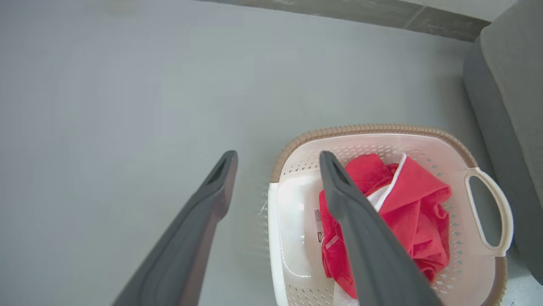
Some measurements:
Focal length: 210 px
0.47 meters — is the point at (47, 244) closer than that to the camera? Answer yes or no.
Yes.

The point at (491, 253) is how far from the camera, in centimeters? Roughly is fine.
Looking through the camera, the point at (491, 253) is about 23 centimeters away.

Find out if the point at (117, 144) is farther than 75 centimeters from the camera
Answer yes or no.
No.

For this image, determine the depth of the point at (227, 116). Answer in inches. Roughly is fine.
The point at (227, 116) appears at a camera distance of 15 inches.

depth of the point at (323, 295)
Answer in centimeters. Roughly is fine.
The depth of the point at (323, 295) is 27 centimeters.

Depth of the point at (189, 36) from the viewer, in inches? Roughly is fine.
The camera sees the point at (189, 36) at a depth of 16 inches.

